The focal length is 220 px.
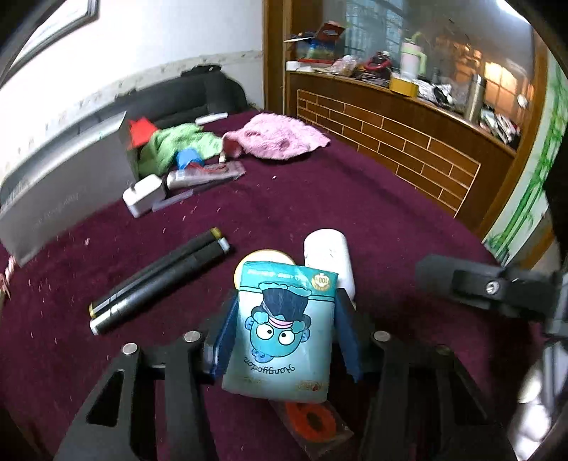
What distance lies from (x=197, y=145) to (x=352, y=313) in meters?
0.329

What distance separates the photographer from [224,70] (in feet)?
3.683

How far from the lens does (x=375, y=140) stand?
74.2cm

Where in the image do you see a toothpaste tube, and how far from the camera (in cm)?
[202, 176], 25.5 cm

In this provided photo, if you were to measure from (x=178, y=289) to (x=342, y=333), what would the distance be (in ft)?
0.435

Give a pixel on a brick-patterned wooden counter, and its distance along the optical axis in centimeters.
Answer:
(391, 135), 67.9 centimeters

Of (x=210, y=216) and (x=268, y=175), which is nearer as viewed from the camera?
(x=210, y=216)

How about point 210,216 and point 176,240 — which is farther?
point 210,216

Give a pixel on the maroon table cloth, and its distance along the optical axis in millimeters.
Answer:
[355,199], 242 millimeters

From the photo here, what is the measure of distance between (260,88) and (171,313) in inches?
66.30

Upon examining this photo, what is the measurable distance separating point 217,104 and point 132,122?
509mm

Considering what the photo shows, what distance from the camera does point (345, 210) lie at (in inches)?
8.98

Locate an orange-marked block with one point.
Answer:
(312, 422)

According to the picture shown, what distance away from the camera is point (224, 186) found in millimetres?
256

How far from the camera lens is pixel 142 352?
0.064 metres

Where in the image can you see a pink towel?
(280, 137)

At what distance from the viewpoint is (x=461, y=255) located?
182 mm

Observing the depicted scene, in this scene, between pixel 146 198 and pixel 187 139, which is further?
pixel 187 139

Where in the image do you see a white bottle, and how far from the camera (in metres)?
(328, 255), 0.147 metres

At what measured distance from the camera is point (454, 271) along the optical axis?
0.073 m

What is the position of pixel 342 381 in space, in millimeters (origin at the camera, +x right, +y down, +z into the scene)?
(38, 92, 116)

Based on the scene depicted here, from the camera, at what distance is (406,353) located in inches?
2.48

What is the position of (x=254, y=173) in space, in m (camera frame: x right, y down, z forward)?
(-0.040, -0.087, 0.277)
